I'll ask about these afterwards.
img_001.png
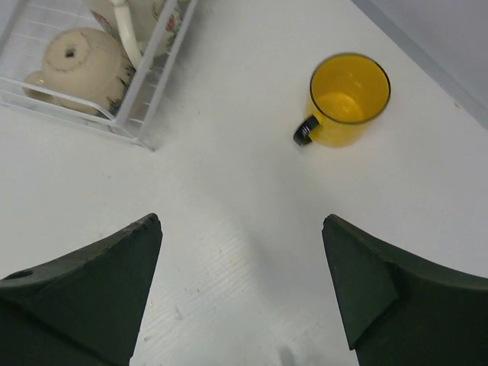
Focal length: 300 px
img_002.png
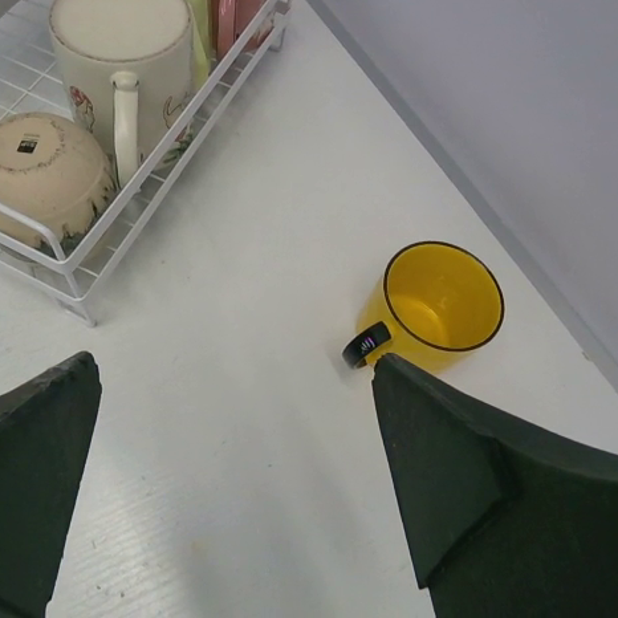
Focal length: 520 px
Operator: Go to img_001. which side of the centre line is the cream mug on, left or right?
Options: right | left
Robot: left
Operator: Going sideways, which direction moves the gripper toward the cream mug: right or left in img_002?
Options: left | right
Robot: left
